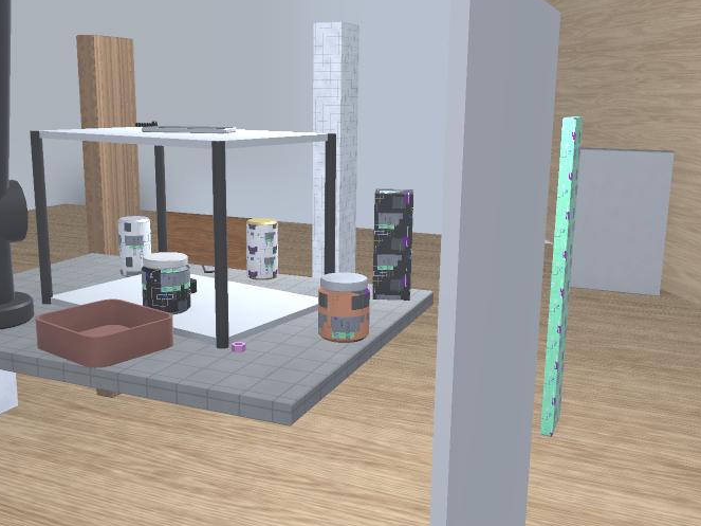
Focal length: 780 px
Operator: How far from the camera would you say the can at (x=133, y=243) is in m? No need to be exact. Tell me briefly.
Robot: The camera is 1.6 meters from the can at (x=133, y=243).
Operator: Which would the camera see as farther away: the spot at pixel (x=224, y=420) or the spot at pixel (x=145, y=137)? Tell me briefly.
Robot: I'd go with the spot at pixel (x=224, y=420).
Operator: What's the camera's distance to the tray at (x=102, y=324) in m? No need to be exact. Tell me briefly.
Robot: 1.3 meters from the camera.
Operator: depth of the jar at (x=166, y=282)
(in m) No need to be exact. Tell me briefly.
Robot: Looks like 1.3 meters.
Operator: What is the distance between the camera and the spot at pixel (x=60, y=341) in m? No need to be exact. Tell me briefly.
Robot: That's 1.1 meters.
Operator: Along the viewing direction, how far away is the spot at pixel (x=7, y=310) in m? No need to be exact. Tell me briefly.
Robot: Depth: 1.3 meters.
